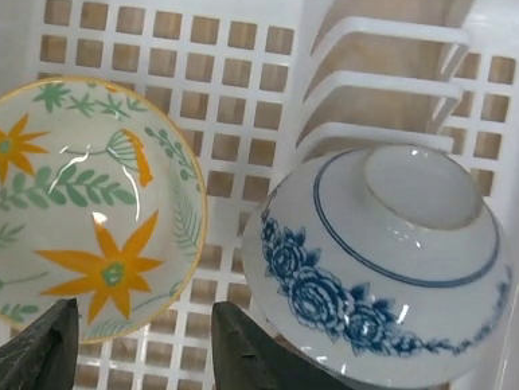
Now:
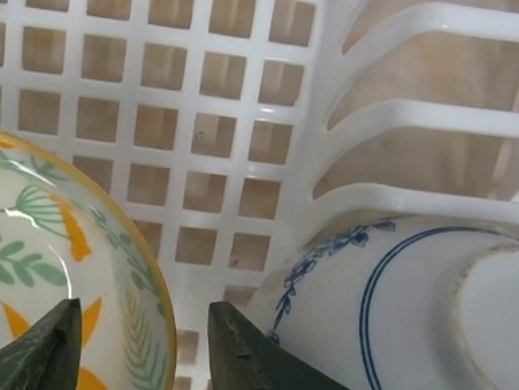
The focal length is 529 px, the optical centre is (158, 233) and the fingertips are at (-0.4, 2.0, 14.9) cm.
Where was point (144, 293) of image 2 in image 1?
[188, 182]
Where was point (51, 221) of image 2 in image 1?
[128, 159]
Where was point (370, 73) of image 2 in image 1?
[325, 64]
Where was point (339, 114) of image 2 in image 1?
[308, 92]
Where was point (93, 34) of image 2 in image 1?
[156, 48]
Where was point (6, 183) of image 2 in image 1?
[102, 132]
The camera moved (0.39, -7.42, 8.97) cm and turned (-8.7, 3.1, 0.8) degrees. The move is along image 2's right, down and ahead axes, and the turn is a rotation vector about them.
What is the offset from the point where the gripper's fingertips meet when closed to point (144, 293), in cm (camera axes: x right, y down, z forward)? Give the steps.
Same point in image 1: (188, 182)
Lens distortion: small
Corrected for the turn = (188, 182) rotated by (8.7, -3.1, -0.8) degrees = (158, 99)
Parallax in y = 99 - 293 = -194 px
Pixels from centre = 99 - 233 = -134 px
Depth = (focal length · move down - pixels from centre · move ahead) / parallax = (529 · (-7.42) - (-134) · 8.97) / (-194) = (-3925.18 - (-1201.98)) / (-194) = -2723.2 / (-194) = 14.0 cm
Right of the camera = (x - centre x) · depth / focal length = (144 - 158) · 14.0 / 529 = -0.4 cm
Down from the camera = (y - centre y) · depth / focal length = (293 - 233) · 14.0 / 529 = 1.6 cm
Offset = (right, down, depth) - fingertips = (-0.4, 1.6, 14.0) - (-0.4, 2.0, 14.9) = (0.0, -0.4, -0.9) cm
Between the fingers? yes
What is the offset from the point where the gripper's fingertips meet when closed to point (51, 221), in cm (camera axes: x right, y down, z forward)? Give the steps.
Same point in image 1: (128, 159)
Lens distortion: small
Corrected for the turn = (128, 159) rotated by (8.7, -3.1, -0.8) degrees = (96, 75)
Parallax in y = 75 - 221 = -146 px
Pixels from centre = 75 - 233 = -158 px
Depth = (focal length · move down - pixels from centre · move ahead) / parallax = (529 · (-7.42) - (-158) · 8.97) / (-146) = (-3925.18 - (-1417.26)) / (-146) = -2507.92 / (-146) = 17.2 cm
Right of the camera = (x - centre x) · depth / focal length = (51 - 158) · 17.2 / 529 = -3.5 cm
Down from the camera = (y - centre y) · depth / focal length = (221 - 233) · 17.2 / 529 = -0.4 cm
Offset = (right, down, depth) - fingertips = (-3.5, -0.4, 17.2) - (-0.4, 2.0, 14.9) = (-3.1, -2.4, 2.3) cm
Between the fingers? no
